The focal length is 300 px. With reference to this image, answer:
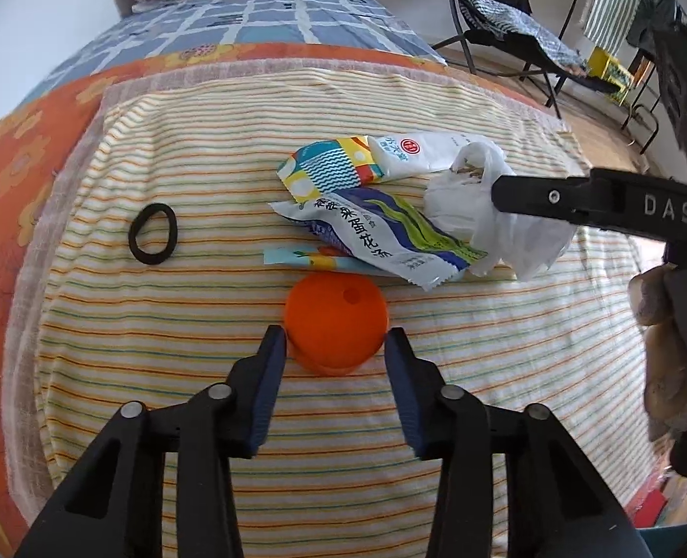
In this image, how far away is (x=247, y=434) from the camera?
67mm

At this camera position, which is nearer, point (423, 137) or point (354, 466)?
point (354, 466)

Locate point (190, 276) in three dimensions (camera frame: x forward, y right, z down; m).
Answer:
(0.143, -0.080, 0.000)

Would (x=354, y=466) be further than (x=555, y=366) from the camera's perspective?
No

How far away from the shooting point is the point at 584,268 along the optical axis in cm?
19.8

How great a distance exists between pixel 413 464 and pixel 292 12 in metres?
0.829

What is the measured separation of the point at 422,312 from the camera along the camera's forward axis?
156mm

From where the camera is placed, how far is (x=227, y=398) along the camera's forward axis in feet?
0.245

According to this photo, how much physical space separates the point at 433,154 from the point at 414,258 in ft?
0.404

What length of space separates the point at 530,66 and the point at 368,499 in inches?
82.72

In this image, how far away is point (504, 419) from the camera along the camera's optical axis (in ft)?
0.238

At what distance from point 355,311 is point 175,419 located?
0.274ft

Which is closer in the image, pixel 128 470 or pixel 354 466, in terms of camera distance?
pixel 128 470

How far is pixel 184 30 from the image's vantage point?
418 mm

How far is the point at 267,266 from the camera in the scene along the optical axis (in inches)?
6.03

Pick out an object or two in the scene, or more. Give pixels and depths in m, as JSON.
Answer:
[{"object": "wavy-patterned packet", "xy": [325, 169], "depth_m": 0.169}, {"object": "round orange plastic lid", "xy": [335, 321], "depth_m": 0.125}, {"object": "white wipe packet", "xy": [423, 150], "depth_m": 0.200}, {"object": "striped towel", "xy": [184, 340], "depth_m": 0.128}, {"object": "blue-green soup packet", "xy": [380, 233], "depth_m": 0.129}, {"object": "thin light-blue sachet", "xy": [291, 258], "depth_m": 0.129}]

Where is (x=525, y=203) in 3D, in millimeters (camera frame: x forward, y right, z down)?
(121, 86, -34)

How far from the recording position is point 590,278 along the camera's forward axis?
0.195 m
